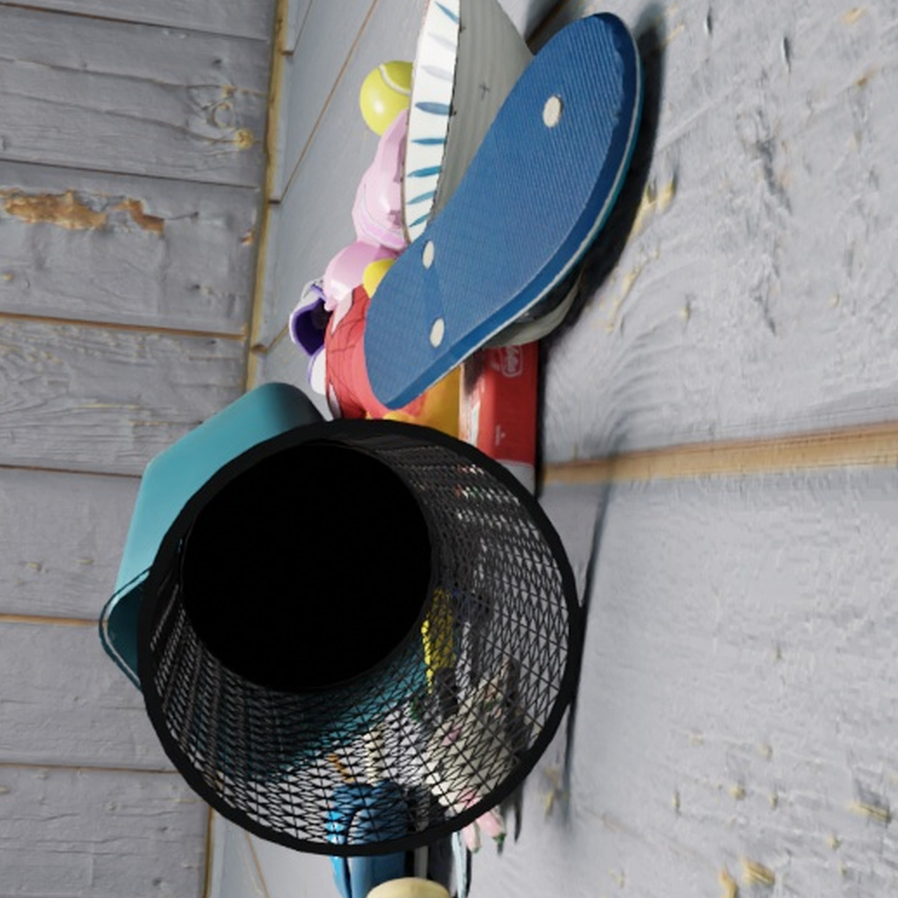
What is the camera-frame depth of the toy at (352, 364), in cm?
113.2
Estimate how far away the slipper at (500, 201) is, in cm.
86.5
